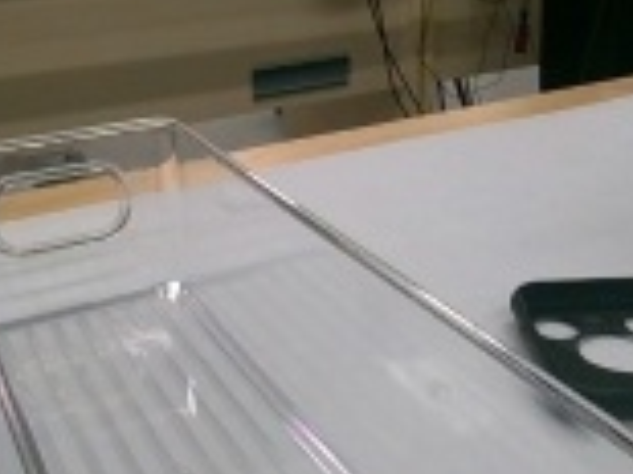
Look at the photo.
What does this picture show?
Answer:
It shows a clear plastic container with a handle cutout on a pale tabletop, next to a dark object with round holes that is partly out of view.
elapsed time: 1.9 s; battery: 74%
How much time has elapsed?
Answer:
1.9 s
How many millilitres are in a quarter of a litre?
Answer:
250 millilitres
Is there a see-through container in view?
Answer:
Yes, there is a clear plastic container.
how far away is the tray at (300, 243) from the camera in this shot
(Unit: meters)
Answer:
0.263
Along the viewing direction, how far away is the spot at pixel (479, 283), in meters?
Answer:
0.379
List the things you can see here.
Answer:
A clear plastic container, a dark item with round holes, a pale tabletop with a wood-coloured edge, and some cables in the background.
